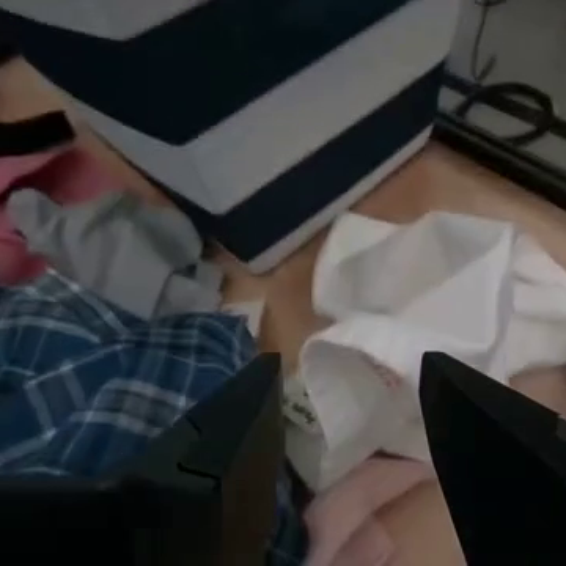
forward reach from the gripper tips to the plaid shirt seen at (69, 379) (cm): 12
the plaid shirt up/down offset (gripper frame) (cm; use signs: + is up): -8
sideways alignment to the plaid shirt (cm; count right as positive): -13
